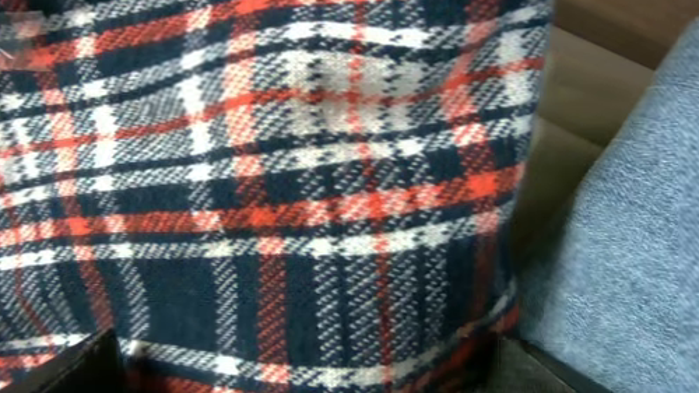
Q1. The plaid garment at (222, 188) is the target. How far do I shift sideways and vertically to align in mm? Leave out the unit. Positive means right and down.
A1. -17, -37

